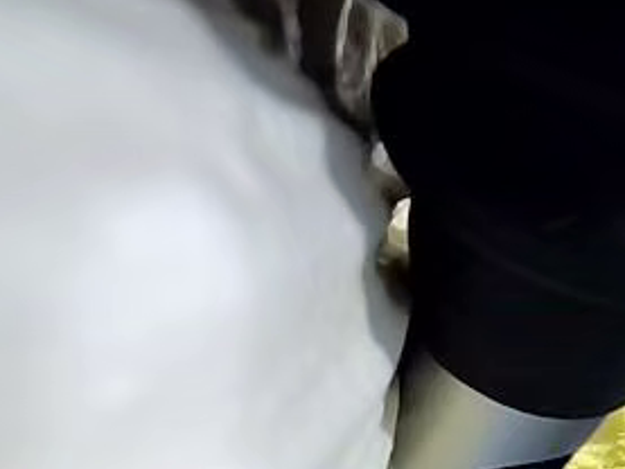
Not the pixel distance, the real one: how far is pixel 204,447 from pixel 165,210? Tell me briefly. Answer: 0.021 m or so.
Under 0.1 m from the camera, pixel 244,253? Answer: yes
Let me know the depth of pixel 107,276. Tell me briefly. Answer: Approximately 0.056 m.
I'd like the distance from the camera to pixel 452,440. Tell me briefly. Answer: 0.079 m or so.
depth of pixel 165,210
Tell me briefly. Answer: Looks like 0.060 m.
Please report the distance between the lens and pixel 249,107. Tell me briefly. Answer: It's about 0.071 m away.
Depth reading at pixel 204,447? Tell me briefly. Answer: Approximately 0.061 m.
